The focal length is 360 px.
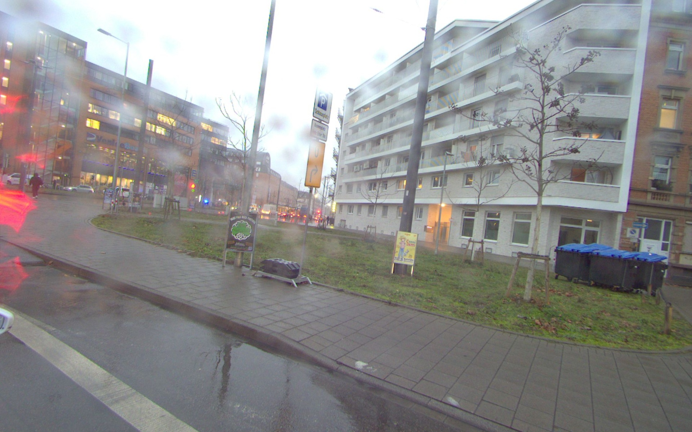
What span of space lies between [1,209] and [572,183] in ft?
98.1

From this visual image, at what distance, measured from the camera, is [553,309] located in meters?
7.26

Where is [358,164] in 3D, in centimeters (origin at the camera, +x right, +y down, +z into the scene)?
(157, -870, 5266)

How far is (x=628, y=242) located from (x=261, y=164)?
25.3 m

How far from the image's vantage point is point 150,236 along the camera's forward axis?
37.4 feet

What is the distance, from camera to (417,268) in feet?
39.6

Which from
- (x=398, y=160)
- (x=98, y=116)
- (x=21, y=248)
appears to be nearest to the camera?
(x=21, y=248)

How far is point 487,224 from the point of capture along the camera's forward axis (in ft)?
98.0

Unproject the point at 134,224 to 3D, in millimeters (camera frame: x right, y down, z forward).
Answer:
(-9021, -58, 15081)

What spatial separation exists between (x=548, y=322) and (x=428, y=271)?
536 cm

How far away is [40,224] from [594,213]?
2932 cm

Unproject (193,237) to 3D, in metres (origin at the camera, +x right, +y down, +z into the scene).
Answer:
(-5.37, 0.39, 12.41)

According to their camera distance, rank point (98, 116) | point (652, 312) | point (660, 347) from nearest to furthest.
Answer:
point (660, 347), point (652, 312), point (98, 116)

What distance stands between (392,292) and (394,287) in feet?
2.82

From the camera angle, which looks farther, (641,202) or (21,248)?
(641,202)

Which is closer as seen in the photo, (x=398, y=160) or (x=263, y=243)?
(x=263, y=243)

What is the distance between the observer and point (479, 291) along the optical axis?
8.88 metres

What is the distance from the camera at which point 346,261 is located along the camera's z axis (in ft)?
39.3

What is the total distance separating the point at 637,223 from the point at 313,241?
19.4m

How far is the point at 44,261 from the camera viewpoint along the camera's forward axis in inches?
284

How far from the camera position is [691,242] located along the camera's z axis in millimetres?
22822

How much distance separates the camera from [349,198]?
178 ft

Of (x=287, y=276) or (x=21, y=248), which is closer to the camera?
(x=287, y=276)
